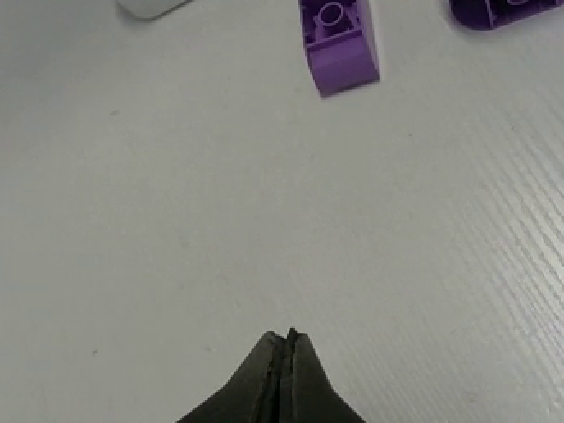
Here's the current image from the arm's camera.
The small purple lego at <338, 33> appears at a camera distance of 12.7 inches.
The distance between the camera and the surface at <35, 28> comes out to 18.1 inches.
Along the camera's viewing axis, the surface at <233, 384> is 4.2 inches out.
